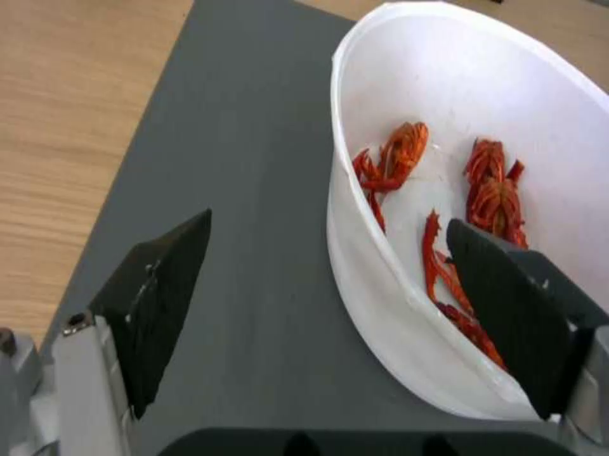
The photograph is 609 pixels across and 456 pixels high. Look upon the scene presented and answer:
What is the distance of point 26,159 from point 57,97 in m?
0.054

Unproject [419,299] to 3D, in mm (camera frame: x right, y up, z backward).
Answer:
(46, -22, -126)

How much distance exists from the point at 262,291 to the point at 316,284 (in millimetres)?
40

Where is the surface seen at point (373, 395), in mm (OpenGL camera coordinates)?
(45, -84, -205)

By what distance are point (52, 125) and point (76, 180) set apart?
0.051 metres

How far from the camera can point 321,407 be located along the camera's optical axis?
0.197 meters

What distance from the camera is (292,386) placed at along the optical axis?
19.8cm

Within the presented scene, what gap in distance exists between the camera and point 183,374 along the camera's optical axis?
0.615 feet

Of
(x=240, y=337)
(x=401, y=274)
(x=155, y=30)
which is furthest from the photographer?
(x=155, y=30)

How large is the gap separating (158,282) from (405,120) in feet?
0.769

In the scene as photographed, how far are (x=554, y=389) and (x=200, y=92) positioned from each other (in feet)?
0.972

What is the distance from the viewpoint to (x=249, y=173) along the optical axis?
26.2 cm

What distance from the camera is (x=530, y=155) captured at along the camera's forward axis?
251 millimetres

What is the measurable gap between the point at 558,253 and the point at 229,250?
0.251 metres

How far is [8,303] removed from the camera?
0.182 m

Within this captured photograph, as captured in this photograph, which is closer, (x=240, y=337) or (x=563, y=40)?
(x=240, y=337)

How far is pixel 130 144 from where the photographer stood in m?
0.249

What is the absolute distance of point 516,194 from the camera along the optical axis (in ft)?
0.858

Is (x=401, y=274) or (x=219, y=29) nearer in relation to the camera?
(x=401, y=274)

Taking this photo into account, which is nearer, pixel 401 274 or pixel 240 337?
pixel 401 274

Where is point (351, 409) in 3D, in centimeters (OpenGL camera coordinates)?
(3.0, -8.8, -19.9)

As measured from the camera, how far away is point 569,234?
230 mm

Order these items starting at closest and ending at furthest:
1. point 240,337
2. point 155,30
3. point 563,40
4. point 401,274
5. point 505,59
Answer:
point 401,274 < point 240,337 < point 505,59 < point 155,30 < point 563,40
